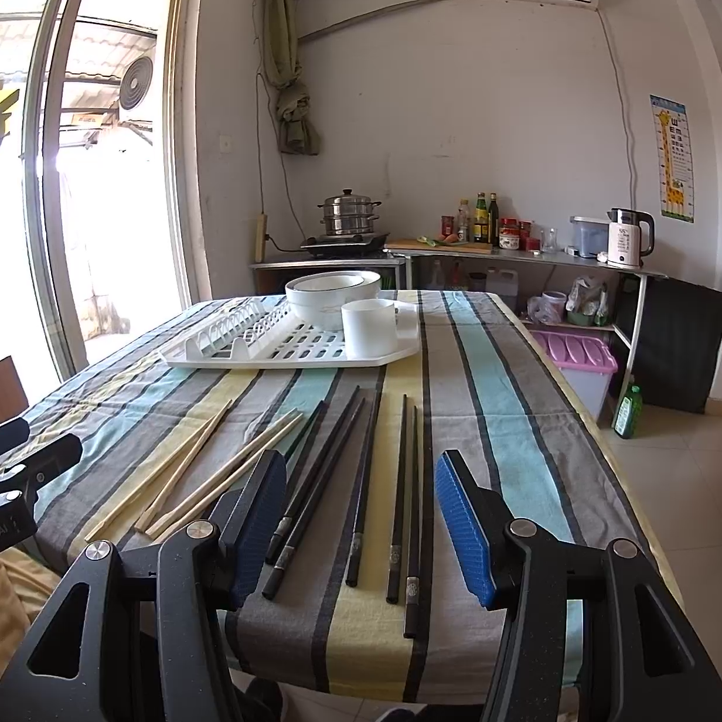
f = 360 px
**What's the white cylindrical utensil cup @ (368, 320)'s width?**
65 mm

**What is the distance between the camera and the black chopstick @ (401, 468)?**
275 mm

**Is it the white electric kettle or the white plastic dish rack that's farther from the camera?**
The white electric kettle

